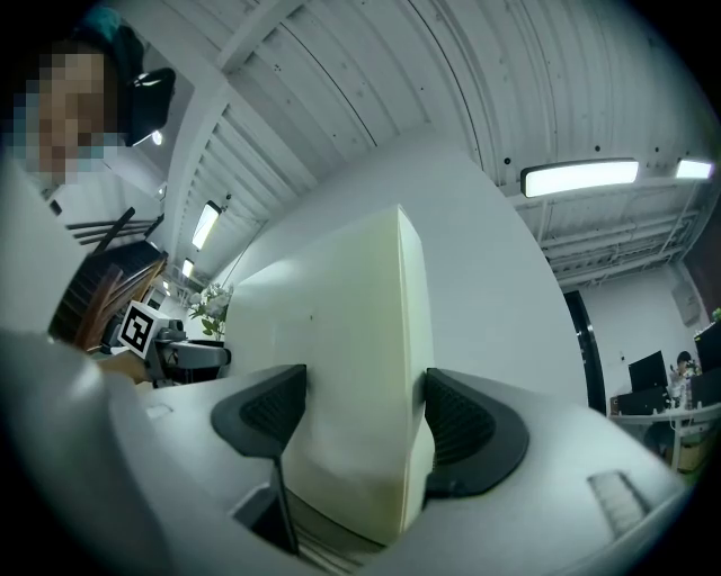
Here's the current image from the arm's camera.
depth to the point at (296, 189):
155.5 centimeters
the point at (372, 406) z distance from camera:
7.7 centimeters
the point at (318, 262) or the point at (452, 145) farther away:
the point at (452, 145)
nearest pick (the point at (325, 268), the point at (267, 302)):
the point at (325, 268)
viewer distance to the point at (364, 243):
10.2 centimeters
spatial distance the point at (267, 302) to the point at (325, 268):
6.7 centimeters
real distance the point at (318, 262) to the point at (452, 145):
75.3 centimeters
